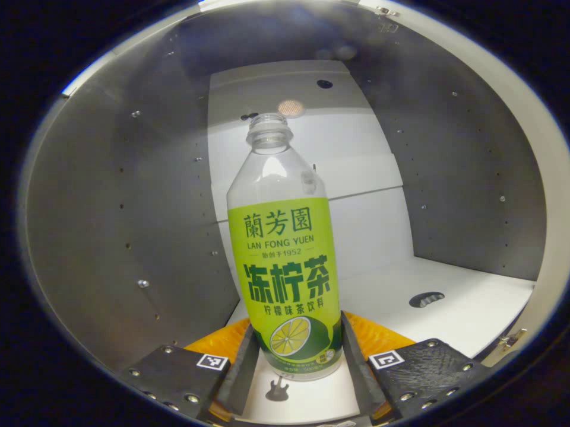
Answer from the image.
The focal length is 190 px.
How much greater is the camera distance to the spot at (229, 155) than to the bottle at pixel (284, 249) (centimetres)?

25.7

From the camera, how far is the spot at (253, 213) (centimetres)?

9.1

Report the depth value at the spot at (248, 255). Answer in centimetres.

9.4

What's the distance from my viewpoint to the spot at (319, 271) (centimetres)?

9.1

